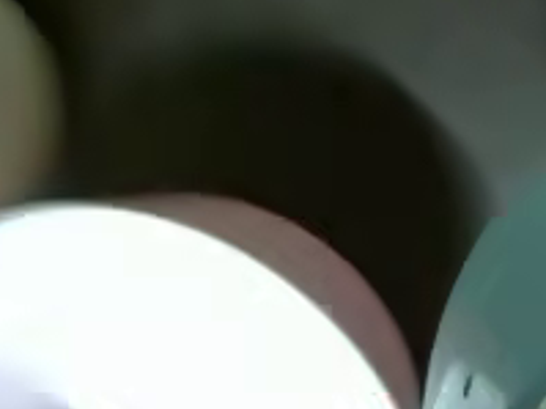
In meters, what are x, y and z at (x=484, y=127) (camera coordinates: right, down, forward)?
(0.046, -0.016, 0.186)

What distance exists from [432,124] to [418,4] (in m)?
0.026

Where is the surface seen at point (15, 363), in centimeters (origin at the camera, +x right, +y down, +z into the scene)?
(-6.3, 4.0, 23.7)

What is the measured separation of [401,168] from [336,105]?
0.020m

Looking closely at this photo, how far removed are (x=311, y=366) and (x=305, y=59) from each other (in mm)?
73

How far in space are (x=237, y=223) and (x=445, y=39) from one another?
2.50 inches

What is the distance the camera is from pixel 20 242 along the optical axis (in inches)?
7.68

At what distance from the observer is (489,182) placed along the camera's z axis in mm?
189

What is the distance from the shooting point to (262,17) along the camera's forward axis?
19.8cm

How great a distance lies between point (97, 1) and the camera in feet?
0.695

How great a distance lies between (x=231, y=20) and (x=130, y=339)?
8.5cm

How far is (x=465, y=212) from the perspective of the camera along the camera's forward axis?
0.633ft

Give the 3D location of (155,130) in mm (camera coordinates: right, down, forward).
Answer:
(-27, -18, 216)

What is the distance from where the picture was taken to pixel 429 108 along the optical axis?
0.623 feet

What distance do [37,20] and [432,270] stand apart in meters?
0.110

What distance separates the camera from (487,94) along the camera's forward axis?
7.26 inches

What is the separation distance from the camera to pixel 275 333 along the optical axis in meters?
0.215

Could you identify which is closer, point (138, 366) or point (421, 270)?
point (421, 270)

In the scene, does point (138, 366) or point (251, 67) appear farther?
point (138, 366)

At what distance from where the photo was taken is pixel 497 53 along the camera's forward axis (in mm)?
181
